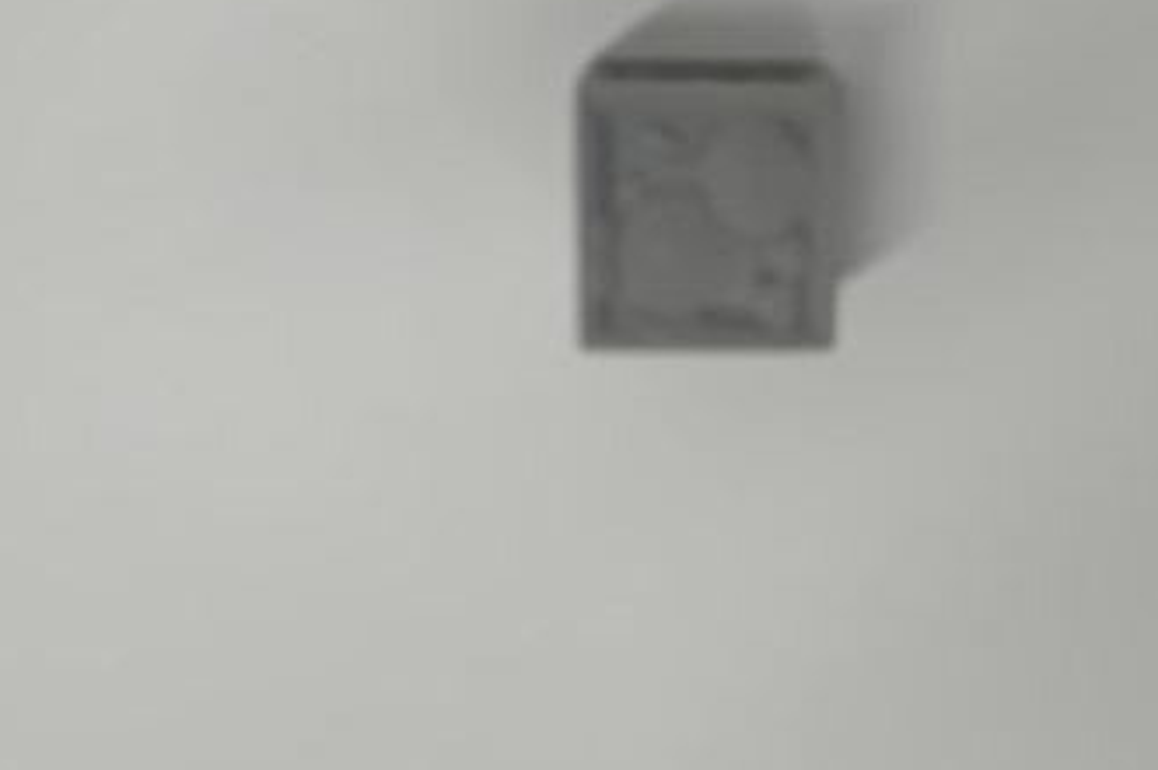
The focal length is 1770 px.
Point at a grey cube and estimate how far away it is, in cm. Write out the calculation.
Location: (704, 155)
Opposite edges: (579, 203), (837, 203)
Span in the image = 837 - 579 = 258 px
Physical span ≈ 5.2 cm
Distance from the camera = focal length × physical span / span in the image = 1770 × 5.2 / 258 = 35.7 cm
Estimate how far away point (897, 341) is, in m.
0.42
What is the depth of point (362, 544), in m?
0.43
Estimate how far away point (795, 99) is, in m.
0.35
